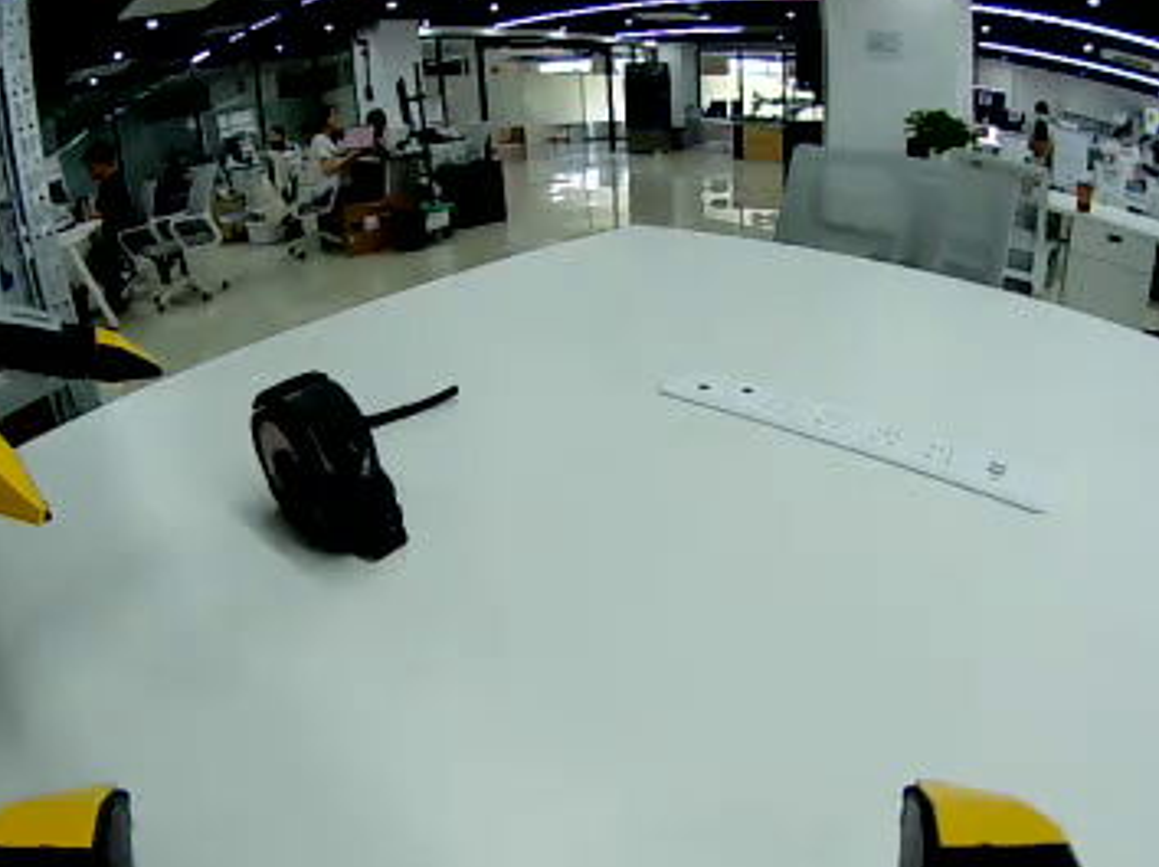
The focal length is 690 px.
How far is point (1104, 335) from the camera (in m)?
0.619
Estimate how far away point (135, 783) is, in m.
0.234
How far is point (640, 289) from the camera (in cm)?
77.1
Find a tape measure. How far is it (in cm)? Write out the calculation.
Position in the image: (325, 462)
Opposite edges: (339, 552), (354, 402)
Size in the image = sqrt((354 - 339)**2 + (552 - 402)**2) = 151 px
Real size ~ 8.1 cm
Depth = focal length * real size / size in the image = 690 * 8.1 / 151 = 37.0 cm
